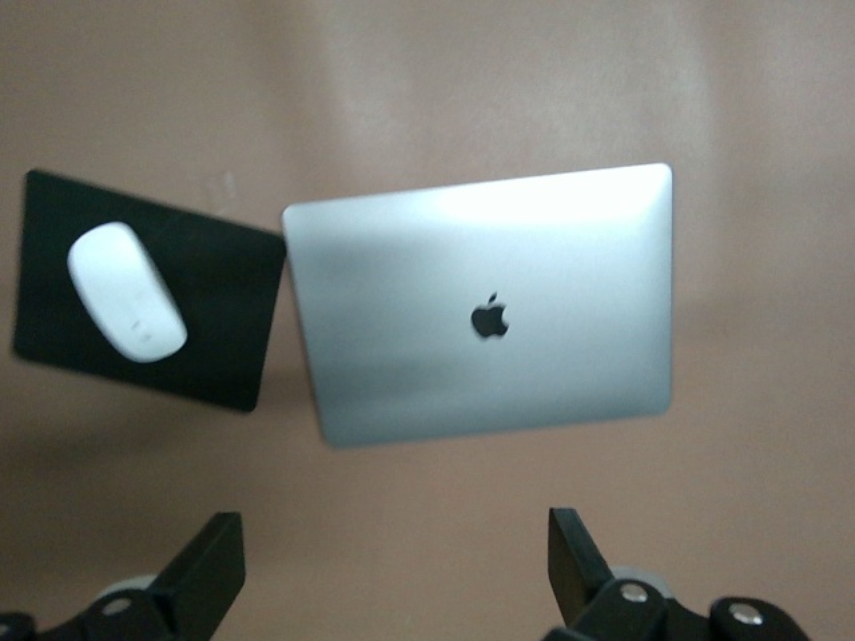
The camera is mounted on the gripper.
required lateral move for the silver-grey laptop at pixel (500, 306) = right
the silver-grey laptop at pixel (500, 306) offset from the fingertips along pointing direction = 10 in
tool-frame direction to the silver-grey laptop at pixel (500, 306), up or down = up
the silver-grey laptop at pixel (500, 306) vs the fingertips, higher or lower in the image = higher
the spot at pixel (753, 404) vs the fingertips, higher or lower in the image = higher
